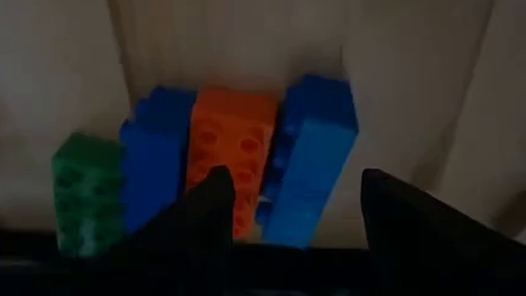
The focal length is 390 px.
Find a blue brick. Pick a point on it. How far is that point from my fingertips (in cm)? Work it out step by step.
Where the fingertips would meet: at (303, 190), depth ≈ 11.0 cm
Blue brick: at (155, 135), depth ≈ 13.7 cm
Forward = object depth - fingertip depth = 13.7 - 11.0 = 2.7 cm
Right of the fingertips ≈ -4.9 cm
Down from the fingertips ≈ -1.4 cm
Straight-line distance = √(forward² + right² + down²) = √(2.7² + (-4.9)² + (-1.4)²) = 5.8 cm
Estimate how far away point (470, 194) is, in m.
0.182
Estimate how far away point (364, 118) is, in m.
0.164
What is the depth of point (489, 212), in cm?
18.7
